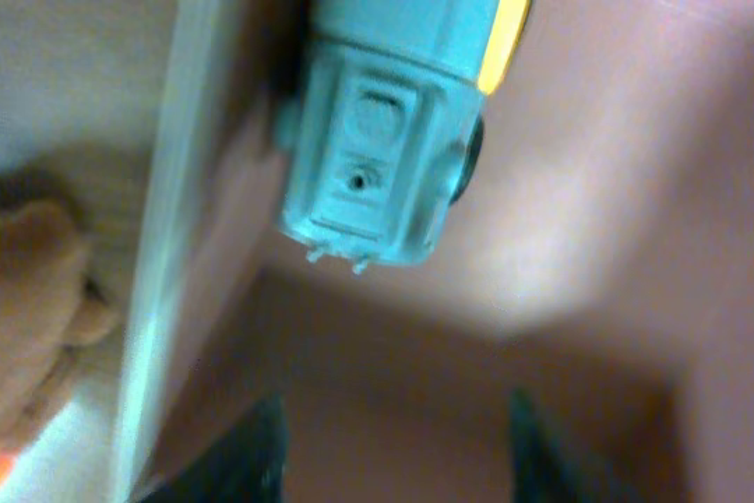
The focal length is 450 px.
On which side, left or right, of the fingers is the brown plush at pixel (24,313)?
Left.
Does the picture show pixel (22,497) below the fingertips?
Yes.
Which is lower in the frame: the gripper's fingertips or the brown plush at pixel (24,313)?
The gripper's fingertips.
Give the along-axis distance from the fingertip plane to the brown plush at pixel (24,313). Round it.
3 in.
